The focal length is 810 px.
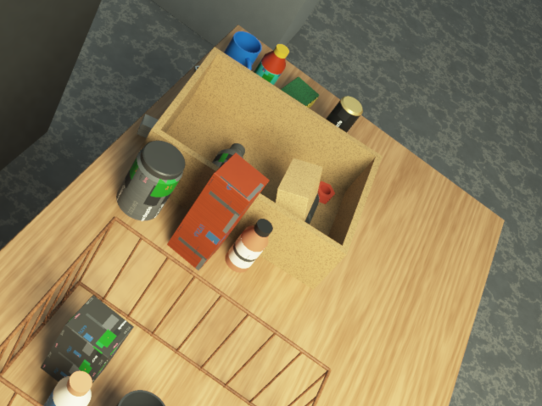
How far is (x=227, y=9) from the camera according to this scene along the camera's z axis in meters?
2.854

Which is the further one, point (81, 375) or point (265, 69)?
point (265, 69)

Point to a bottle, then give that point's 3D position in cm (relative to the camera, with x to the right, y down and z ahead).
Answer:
[272,63], at (0.4, -29.2, 169.5)

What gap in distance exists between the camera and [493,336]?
272.3 cm

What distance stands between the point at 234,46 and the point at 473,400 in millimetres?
1429

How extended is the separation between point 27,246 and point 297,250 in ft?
1.519

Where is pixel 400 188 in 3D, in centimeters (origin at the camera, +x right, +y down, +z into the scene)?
(28.7, -3.2, 179.5)

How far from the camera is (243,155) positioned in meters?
1.619

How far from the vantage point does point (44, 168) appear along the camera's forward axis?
227.9 cm

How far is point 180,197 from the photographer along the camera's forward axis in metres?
1.452

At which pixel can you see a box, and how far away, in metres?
(217, 210), 1.298 metres

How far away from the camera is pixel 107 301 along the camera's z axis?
4.162 feet

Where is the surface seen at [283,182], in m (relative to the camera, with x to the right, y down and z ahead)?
(0.022, -0.036, 1.435)

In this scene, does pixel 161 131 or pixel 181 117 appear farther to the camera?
pixel 181 117

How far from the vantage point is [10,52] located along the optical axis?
5.610 ft

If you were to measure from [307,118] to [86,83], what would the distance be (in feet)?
3.827

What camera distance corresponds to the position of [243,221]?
1.441 metres

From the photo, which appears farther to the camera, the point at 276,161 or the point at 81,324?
the point at 276,161

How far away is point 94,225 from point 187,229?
15.6 centimetres
